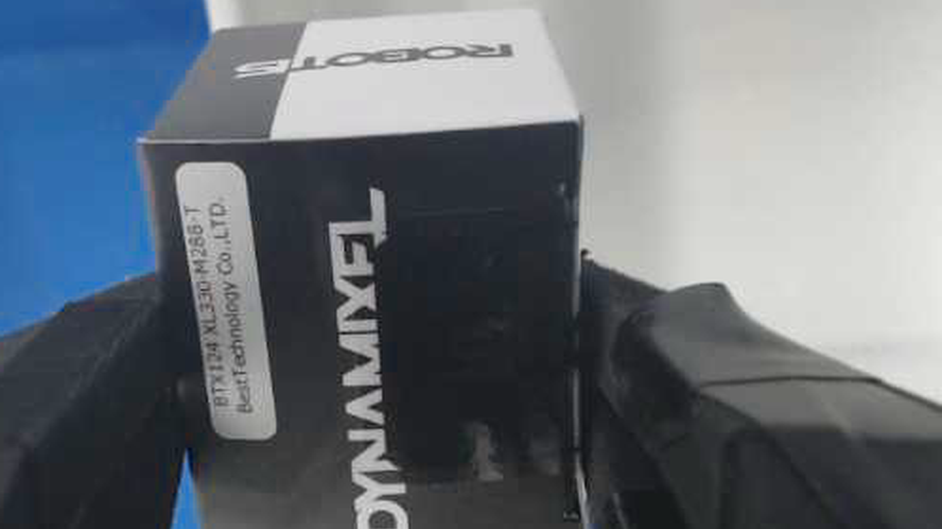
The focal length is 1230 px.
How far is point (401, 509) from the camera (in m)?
0.151
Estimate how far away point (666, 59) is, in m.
0.352
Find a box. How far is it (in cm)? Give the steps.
Position in the image: (364, 180)
Edges: (165, 310), (575, 285)
Size in pixels = sqrt((575 - 165)^2 + (310 - 285)^2) = 411 px
Physical size: about 4.6 cm
Distance = focal length * physical size / size in pixels = 1230 * 4.6 / 411 = 13.8 cm
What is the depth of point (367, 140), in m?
0.129
